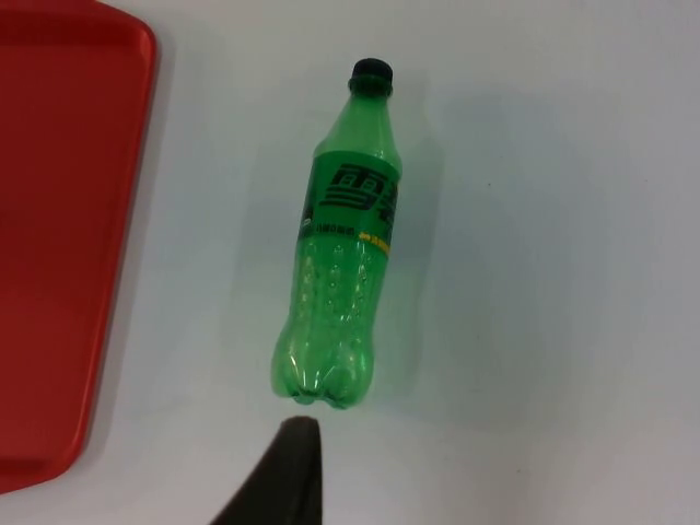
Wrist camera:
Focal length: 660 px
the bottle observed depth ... 39.4 cm.
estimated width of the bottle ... 5.7 cm.
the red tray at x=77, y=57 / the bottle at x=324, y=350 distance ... 32.9 cm.
